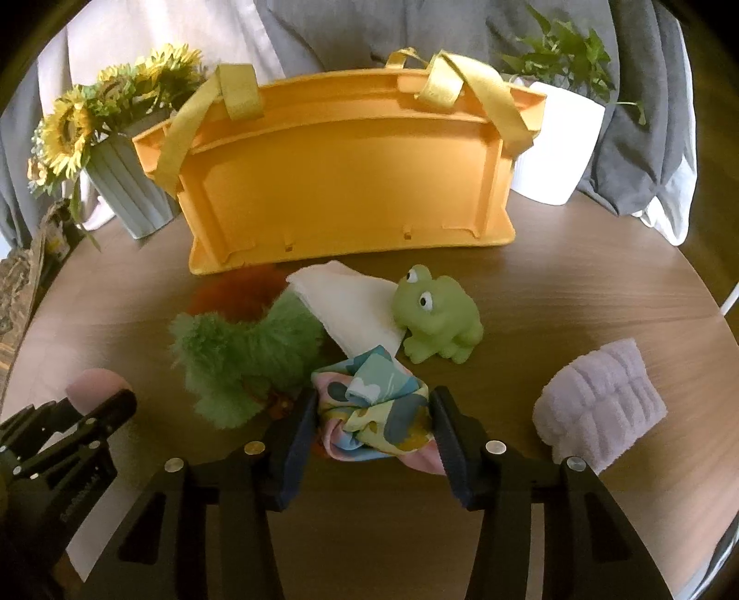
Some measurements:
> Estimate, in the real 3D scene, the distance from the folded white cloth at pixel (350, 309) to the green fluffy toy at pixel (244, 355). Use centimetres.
7.1 centimeters
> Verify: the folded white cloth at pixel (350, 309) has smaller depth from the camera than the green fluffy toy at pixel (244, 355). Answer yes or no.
No
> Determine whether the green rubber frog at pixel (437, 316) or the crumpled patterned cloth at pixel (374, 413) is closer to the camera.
The crumpled patterned cloth
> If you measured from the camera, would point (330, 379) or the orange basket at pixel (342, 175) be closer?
Point (330, 379)
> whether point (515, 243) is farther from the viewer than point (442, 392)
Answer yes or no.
Yes
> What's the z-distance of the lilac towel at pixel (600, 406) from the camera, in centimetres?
9.1 centimeters
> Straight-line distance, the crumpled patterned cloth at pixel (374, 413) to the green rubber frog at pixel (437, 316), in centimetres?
6.0 centimeters
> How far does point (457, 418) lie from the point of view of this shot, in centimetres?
8.7 centimeters
